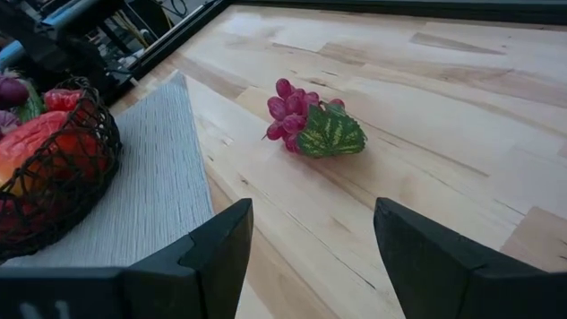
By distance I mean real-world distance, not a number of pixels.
Prompt: Calculate the distance from pixel (300, 87) to pixel (342, 111).
Response: 0.146 meters

Prompt: Pixel (511, 108) to pixel (316, 111), how far?
Response: 0.158 meters

Prompt: please estimate depth for pixel (300, 87)
Response: 0.379 meters

